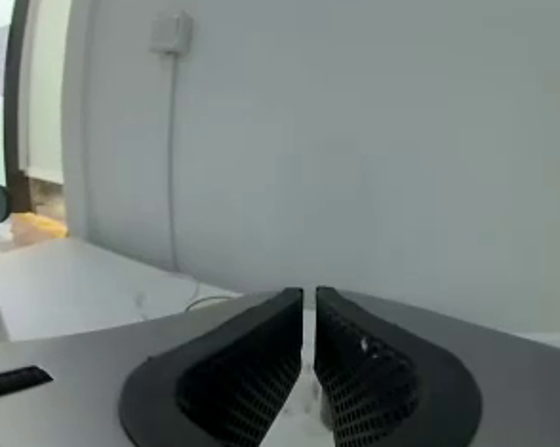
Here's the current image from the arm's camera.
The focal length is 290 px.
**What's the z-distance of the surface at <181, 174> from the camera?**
632 mm or so.

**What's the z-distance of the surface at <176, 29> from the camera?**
508 mm or so.

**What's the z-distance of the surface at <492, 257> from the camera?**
500 mm or so.

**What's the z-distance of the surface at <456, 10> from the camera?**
369 mm or so.

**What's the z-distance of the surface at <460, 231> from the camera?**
502 mm or so.

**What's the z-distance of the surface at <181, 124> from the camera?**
595 mm or so.

